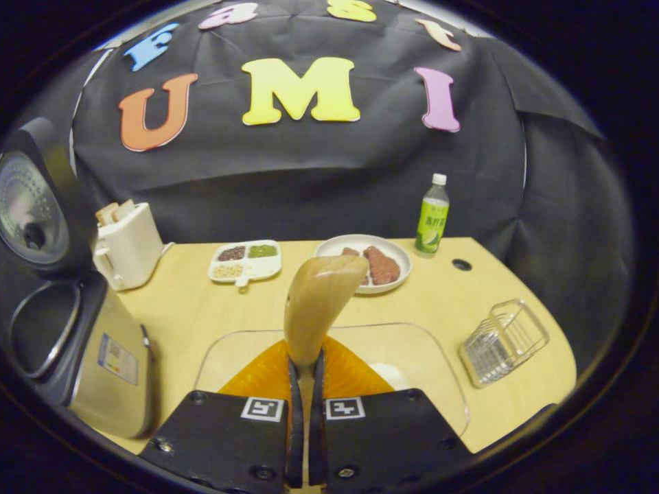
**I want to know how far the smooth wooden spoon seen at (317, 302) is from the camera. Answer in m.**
0.086 m

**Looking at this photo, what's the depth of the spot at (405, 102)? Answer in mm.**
538 mm

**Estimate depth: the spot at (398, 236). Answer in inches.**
29.8 in

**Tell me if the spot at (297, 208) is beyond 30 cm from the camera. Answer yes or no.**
yes

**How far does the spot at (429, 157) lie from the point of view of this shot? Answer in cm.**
63.3 cm

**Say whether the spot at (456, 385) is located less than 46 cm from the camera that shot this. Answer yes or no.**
yes

